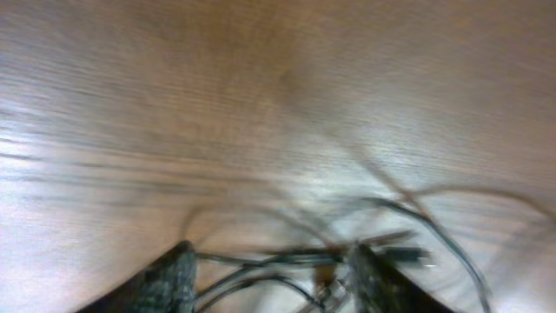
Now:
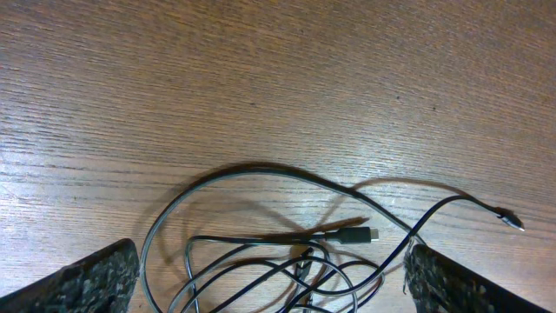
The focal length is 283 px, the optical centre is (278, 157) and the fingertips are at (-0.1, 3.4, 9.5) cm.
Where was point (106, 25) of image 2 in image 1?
out of view
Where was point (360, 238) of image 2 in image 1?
[407, 259]
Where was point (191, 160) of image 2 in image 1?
[192, 152]
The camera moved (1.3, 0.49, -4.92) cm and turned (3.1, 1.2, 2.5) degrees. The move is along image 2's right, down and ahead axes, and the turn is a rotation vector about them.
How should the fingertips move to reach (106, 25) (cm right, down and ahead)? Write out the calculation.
In image 1: out of view, so can't triangulate
Estimated depth ~ 12.6 cm
Right of the camera = (x - centre x) * depth / focal length = (106 - 278) * 12.6 / 283 = -7.7 cm
Down from the camera = (y - centre y) * depth / focal length = (25 - 157) * 12.6 / 283 = -5.9 cm
Offset = (right, down, depth) - fingertips = (-7.7, -5.9, 12.6) - (-0.1, 3.4, 9.5) = (-7.6, -9.3, 3.1) cm
Between the fingers? no
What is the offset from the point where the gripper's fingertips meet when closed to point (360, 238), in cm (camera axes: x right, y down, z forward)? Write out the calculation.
In image 1: (407, 259)
Lens distortion: small
With the camera's turn undone = (407, 259) rotated by (-3.1, -1.2, -2.5) degrees = (407, 270)
Disparity in x = 407 - 360 = 47 px
Pixels from centre = 407 - 278 = 129 px
Depth = (focal length * move right - pixels from centre * move ahead) / disparity = (283 * 1.3 - 129 * (-4.92)) / 47 = (367.9 - (-634.68)) / 47 = 1002.58 / 47 = 21.3 cm
Right of the camera = (x - centre x) * depth / focal length = (360 - 278) * 21.3 / 283 = 6.2 cm
Down from the camera = (y - centre y) * depth / focal length = (238 - 157) * 21.3 / 283 = 6.1 cm
Offset = (right, down, depth) - fingertips = (6.2, 6.1, 21.3) - (-0.1, 3.4, 9.5) = (6.3, 2.7, 11.8) cm
Between the fingers? no
